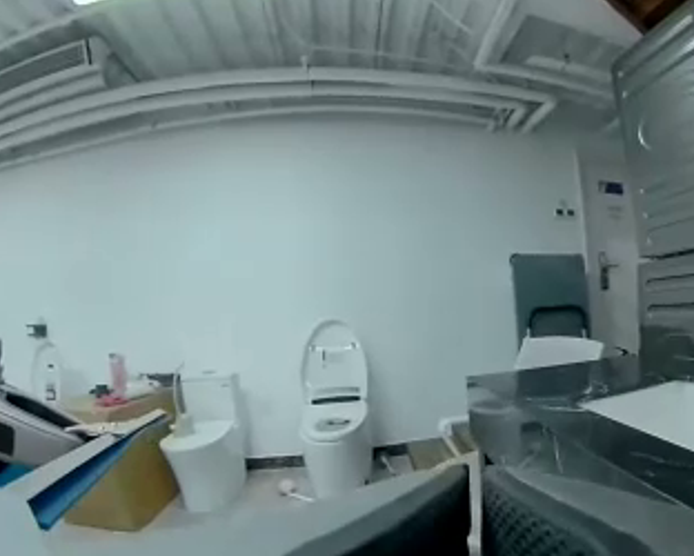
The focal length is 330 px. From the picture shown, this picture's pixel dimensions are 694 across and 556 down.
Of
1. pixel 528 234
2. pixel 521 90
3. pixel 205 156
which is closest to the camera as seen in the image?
pixel 521 90

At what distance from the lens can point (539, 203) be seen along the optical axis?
2.45 m

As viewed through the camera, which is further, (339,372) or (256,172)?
(256,172)

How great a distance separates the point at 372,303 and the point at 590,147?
2491 mm

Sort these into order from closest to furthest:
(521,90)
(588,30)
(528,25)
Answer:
(588,30), (528,25), (521,90)

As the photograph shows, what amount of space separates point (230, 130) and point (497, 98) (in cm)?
209.3

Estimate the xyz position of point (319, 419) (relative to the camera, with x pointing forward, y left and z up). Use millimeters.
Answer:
(2053, 203, -858)

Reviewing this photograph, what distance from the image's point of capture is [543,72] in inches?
75.00

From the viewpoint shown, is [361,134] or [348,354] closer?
[348,354]

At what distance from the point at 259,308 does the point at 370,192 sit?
115.4 centimetres

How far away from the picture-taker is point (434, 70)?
2348 millimetres

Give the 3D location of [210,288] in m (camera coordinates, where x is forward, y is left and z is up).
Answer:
(2.550, 0.994, -0.065)

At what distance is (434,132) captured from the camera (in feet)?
8.45

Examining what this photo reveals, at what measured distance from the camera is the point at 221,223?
2606 mm

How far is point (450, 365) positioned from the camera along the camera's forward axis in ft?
7.66

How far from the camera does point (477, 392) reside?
66.4 cm

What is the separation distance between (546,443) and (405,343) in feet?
6.70

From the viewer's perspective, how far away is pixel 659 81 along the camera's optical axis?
73.4 cm

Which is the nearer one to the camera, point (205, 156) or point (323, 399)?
point (323, 399)

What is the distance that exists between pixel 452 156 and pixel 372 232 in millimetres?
899

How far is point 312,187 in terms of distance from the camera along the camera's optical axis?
258.4 centimetres

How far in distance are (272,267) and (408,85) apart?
159.8cm

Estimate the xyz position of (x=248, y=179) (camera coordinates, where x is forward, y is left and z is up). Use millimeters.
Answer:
(2638, 765, 735)
